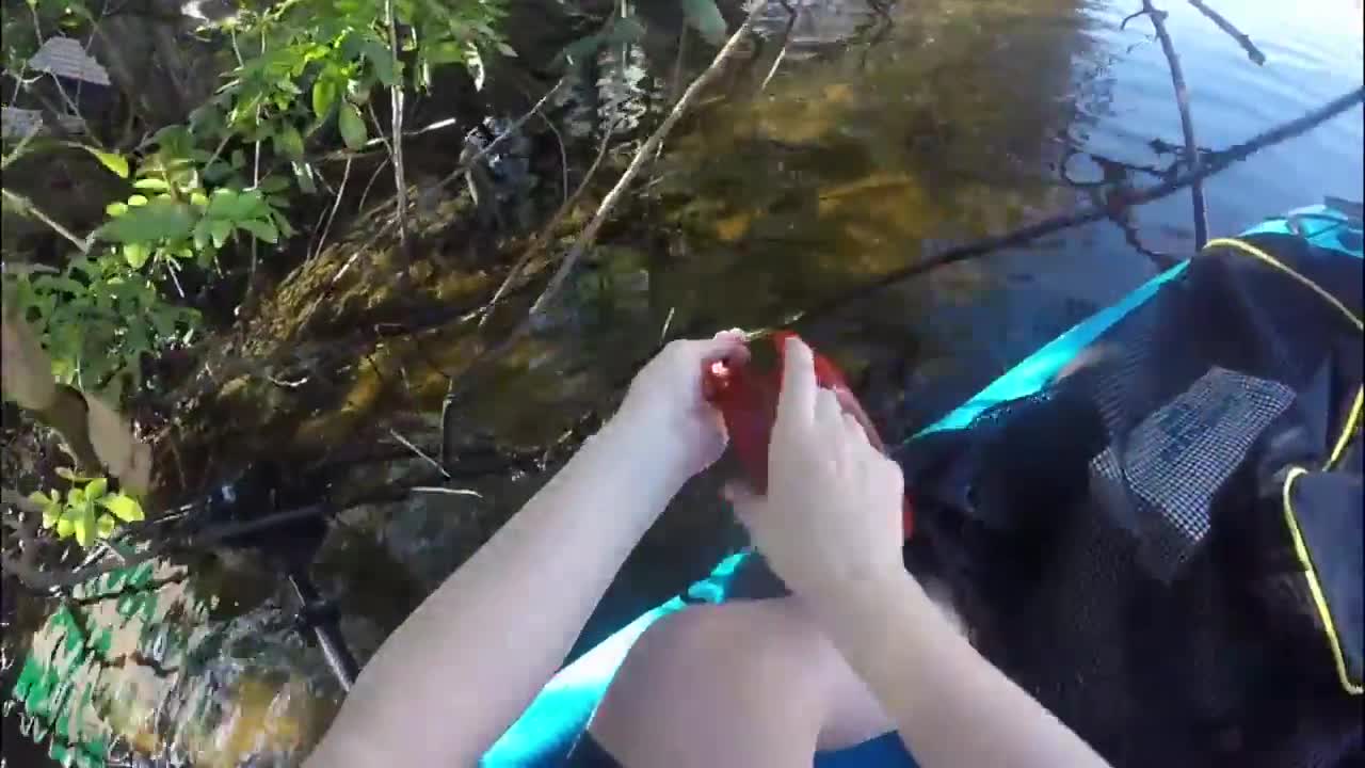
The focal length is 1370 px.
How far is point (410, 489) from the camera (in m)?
1.422
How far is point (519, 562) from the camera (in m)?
0.933
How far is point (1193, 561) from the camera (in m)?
1.061
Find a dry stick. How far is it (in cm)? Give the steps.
Pixel: (598, 219)
Edge pixels: (445, 410), (761, 5)
Span in pixels = √((761 − 445)² + (410 − 5)²) = 514 px
Real span ≈ 56.1 cm
Distance from the camera = focal length × real span ÷ span in pixels = 1370 × 56.1 ÷ 514 = 149.5 cm
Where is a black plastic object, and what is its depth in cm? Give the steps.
Pixel: (286, 544)
Edge pixels: (244, 470), (354, 681)
Span in pixels = √((354 − 244)² + (681 − 470)²) = 238 px
Real span ≈ 23.2 cm
Distance from the camera = focal length × real span ÷ span in pixels = 1370 × 23.2 ÷ 238 = 133.5 cm
